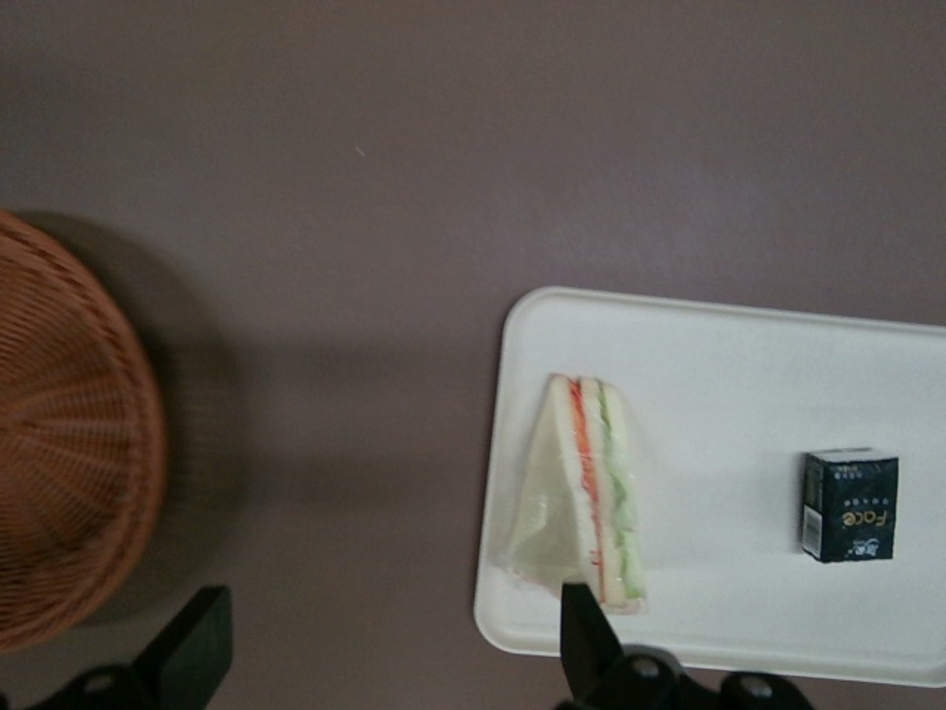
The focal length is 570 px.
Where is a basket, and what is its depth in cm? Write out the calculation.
Position in the image: (83, 450)
Opposite edges: (83, 266), (83, 617)
Size in the image = 617 - 266 = 351 px
True size ~ 21.8 cm
Distance = focal length * true size / size in the image = 570 * 21.8 / 351 = 35.4 cm
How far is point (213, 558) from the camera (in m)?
0.415
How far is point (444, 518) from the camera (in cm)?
41.4
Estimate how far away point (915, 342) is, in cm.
39.8
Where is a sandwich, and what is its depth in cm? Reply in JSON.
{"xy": [577, 521], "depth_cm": 36.2}
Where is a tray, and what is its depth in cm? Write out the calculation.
Position in the image: (733, 391)
Opposite edges: (708, 665), (737, 307)
Size in the image = sqrt((737 - 708)**2 + (665 - 307)**2) = 359 px
True size ~ 26.8 cm
Distance = focal length * true size / size in the image = 570 * 26.8 / 359 = 42.6 cm
